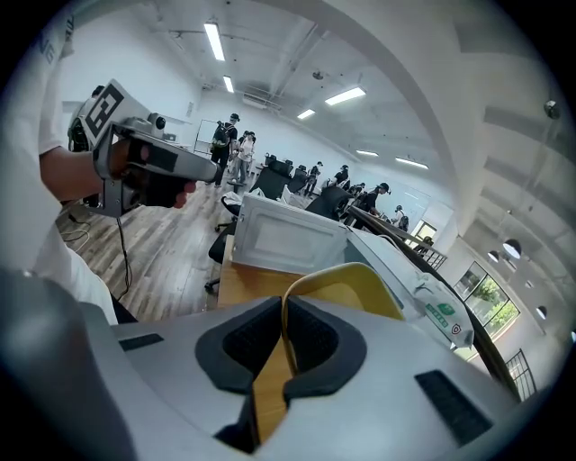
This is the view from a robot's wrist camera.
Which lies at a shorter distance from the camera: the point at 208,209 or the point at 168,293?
The point at 168,293.
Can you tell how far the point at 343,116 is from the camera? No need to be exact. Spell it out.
Thirteen feet.
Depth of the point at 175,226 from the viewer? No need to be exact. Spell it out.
Five feet.
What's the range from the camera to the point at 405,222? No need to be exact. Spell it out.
Eleven feet.
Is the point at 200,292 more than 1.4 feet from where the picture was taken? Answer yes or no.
Yes.
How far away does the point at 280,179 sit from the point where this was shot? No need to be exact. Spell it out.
Six feet.
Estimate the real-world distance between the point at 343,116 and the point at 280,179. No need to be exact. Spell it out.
Fifteen feet.
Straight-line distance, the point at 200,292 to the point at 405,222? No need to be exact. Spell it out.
Seventeen feet.
